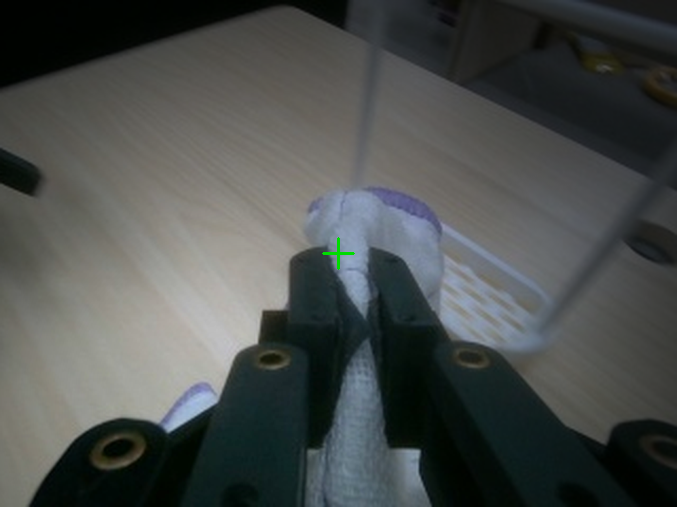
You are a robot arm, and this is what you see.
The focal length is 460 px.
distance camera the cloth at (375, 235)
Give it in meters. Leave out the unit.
0.128
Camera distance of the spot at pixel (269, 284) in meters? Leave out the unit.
0.321
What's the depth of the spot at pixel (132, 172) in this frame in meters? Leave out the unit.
0.384
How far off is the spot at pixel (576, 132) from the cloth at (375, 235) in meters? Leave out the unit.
1.769
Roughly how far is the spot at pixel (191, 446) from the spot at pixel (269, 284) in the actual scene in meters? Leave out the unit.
0.260
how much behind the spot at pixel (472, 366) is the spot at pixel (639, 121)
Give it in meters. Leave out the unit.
1.663
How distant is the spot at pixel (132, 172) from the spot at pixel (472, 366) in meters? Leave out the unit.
0.382
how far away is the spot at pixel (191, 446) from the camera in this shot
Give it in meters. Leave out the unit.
0.063
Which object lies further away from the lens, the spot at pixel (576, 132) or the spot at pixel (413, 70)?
spot at pixel (576, 132)
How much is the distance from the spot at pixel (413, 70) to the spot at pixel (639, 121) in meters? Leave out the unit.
1.559
